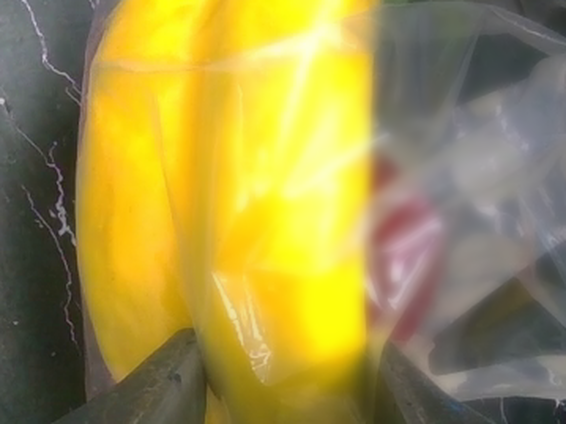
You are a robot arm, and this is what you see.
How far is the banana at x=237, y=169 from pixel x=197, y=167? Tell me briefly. Roughly 0.010 m in a straight line.
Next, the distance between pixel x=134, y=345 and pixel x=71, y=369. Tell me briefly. Best guess: 0.063 m.
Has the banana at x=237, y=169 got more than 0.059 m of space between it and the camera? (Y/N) Y
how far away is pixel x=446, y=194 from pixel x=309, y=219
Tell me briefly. Estimated: 0.036 m.
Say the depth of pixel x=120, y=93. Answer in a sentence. Its depth is about 0.145 m.
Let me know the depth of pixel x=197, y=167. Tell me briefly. 0.135 m or so.
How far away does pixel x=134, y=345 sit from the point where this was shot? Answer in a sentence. I'd say 0.141 m.
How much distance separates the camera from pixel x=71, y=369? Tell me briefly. Roughly 0.194 m.
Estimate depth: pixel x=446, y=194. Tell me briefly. 0.147 m or so.
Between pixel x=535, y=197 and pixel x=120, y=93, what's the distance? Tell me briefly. ~0.089 m
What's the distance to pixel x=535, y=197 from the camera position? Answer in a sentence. It's roughly 0.142 m from the lens.
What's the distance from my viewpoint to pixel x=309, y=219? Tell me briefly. Roughly 0.128 m from the viewpoint.
